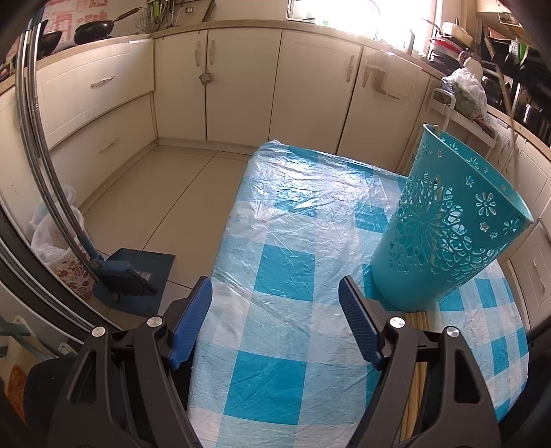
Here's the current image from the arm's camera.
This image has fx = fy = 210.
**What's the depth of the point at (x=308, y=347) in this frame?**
Looking through the camera, the point at (x=308, y=347) is about 0.152 m away.

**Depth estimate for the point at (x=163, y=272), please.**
The distance from the camera to the point at (x=163, y=272) is 0.619 m.

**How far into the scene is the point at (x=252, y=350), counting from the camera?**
From the look of it, the point at (x=252, y=350) is 0.145 m from the camera.

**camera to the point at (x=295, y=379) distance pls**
The depth at the point at (x=295, y=379) is 0.131 m.

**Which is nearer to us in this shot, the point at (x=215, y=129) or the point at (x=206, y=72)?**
Measured from the camera, the closer of the point at (x=215, y=129) and the point at (x=206, y=72) is the point at (x=206, y=72).

